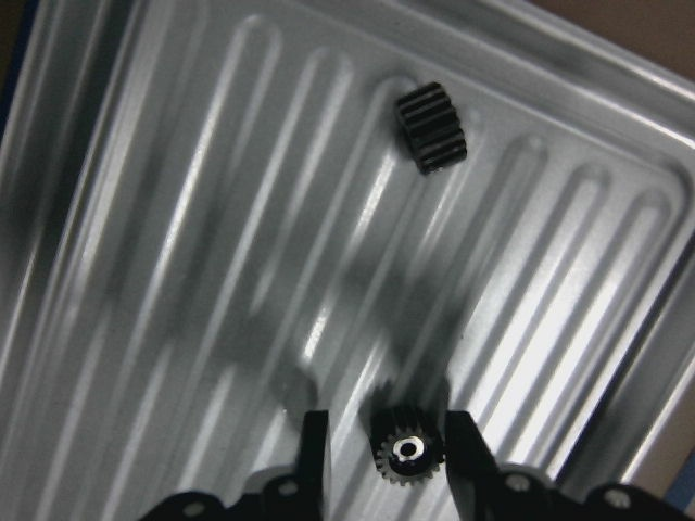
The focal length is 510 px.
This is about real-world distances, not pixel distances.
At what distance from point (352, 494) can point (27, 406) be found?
10.7cm

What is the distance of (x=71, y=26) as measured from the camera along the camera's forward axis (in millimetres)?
130

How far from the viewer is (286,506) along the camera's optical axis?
0.106 metres

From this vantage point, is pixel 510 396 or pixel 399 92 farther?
pixel 510 396

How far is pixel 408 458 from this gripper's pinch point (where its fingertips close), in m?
0.011

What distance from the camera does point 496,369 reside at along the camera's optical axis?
157mm

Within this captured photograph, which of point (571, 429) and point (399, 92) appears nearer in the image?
point (399, 92)

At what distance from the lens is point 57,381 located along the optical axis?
0.155 meters

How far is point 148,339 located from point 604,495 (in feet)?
0.414

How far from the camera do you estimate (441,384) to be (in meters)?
0.158

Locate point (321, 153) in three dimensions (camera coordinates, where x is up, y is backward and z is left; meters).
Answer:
(0.030, -0.141, 0.008)

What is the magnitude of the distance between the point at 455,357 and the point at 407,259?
0.035 metres

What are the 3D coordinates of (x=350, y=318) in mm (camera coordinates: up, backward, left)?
(-18, -152, 0)

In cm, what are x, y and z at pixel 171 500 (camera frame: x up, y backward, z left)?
(-5.0, -10.5, 3.7)

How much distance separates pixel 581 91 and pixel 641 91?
0.016m

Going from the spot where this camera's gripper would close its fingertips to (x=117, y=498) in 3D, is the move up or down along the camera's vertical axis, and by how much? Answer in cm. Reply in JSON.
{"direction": "down", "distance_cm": 2.1}

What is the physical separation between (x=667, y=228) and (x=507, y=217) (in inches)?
1.87

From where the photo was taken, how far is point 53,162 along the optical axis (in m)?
0.139

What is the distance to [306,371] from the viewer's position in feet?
0.512

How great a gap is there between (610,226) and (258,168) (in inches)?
4.05

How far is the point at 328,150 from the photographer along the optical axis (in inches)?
5.56

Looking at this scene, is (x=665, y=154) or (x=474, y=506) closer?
(x=474, y=506)

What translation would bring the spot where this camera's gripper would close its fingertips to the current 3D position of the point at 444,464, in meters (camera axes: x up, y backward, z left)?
(-0.008, -0.003, -0.019)

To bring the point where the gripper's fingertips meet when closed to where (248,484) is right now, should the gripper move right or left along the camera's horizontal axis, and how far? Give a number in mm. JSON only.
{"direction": "left", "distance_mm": 45}

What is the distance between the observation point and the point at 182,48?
135 mm
